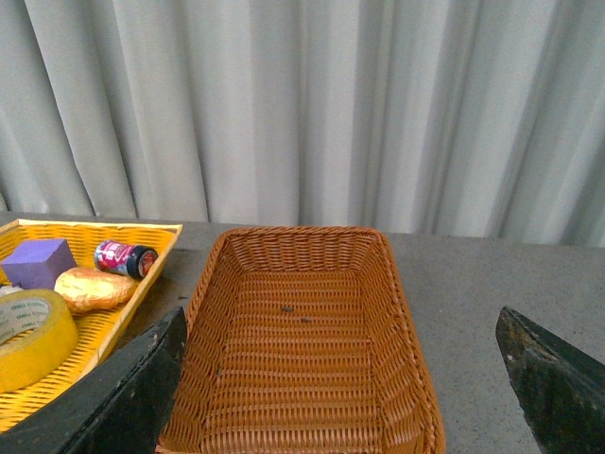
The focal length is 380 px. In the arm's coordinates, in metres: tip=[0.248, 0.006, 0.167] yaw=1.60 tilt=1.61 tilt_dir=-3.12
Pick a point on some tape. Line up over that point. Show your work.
Tape: at (27, 340)
Going straight down, the gripper lands: below the picture
Error right in the picture ≈ -0.300 m
Error up in the picture ≈ 0.214 m
Picture right, in the arm's axes = (cos(yaw), sin(yaw)) = (cos(1.60), sin(1.60)) = (-0.029, 1.000)
Picture up, in the arm's axes = (-sin(yaw), cos(yaw)) = (-1.000, -0.029)
Move = error right × picture right + error up × picture up = -0.300 × (-0.029, 1.000) + 0.214 × (-1.000, -0.029) = (-0.205, -0.306) m
Goal = tip + move = (0.248, 0.006) + (-0.205, -0.306) = (0.043, -0.300) m
Length of the move = √((-0.205)² + (-0.306)²) = 0.368 m
Lined up to begin with (within 0.02 m)? 0.368 ≥ 0.02, so no
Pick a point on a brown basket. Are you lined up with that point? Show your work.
Brown basket: at (203, 312)
Going straight down, the gripper lands: below the picture
Error right in the picture ≈ -0.125 m
Error up in the picture ≈ 0.254 m
Picture right, in the arm's axes = (cos(yaw), sin(yaw)) = (cos(1.60), sin(1.60)) = (-0.029, 1.000)
Picture up, in the arm's axes = (-sin(yaw), cos(yaw)) = (-1.000, -0.029)
Move = error right × picture right + error up × picture up = -0.125 × (-0.029, 1.000) + 0.254 × (-1.000, -0.029) = (-0.250, -0.132) m
Goal = tip + move = (0.248, 0.006) + (-0.250, -0.132) = (-0.002, -0.126) m
Length of the move = √((-0.250)² + (-0.132)²) = 0.283 m
Lined up (within 0.02 m)? 0.283 ≥ 0.02, so no
